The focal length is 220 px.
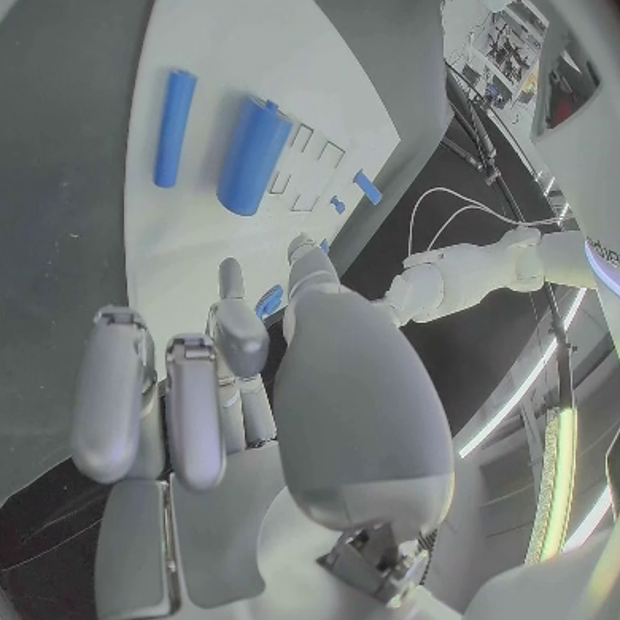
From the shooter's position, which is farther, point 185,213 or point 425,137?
point 425,137

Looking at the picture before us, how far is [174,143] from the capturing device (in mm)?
81

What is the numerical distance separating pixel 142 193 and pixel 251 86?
8.6 cm

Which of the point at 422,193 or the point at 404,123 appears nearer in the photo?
the point at 404,123

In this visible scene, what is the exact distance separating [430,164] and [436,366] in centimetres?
72.0

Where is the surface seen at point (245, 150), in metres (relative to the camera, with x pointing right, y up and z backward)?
(-0.037, 0.078, -0.113)

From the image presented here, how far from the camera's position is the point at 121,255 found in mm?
111

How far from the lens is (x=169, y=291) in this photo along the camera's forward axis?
0.585 ft

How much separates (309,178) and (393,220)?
60.6 centimetres

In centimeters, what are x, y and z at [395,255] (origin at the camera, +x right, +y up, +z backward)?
(30.0, 15.3, -72.2)

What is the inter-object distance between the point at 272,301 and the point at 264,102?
295 mm

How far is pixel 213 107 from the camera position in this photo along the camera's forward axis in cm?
9.6

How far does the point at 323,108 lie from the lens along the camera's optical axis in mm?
160

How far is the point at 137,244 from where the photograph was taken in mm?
115

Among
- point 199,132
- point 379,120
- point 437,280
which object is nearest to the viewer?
point 199,132

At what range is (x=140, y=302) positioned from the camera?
0.501ft

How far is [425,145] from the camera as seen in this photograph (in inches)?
18.56

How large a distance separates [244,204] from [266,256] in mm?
151

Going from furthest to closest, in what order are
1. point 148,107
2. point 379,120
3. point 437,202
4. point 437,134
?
point 437,202, point 437,134, point 379,120, point 148,107

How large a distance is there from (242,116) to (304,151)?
2.98 inches

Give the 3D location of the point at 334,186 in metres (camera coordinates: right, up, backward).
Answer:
(0.036, 0.133, -0.274)

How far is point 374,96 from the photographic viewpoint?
0.20 m

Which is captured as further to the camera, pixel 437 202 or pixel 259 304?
pixel 437 202
